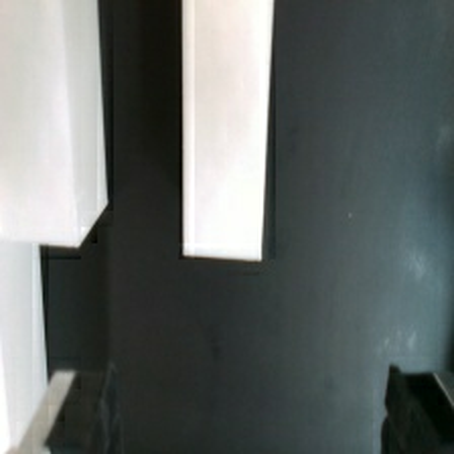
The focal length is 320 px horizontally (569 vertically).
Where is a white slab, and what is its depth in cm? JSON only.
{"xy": [225, 45], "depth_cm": 11.0}
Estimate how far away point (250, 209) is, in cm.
12.0
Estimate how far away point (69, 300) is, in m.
0.162
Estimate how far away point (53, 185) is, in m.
0.118
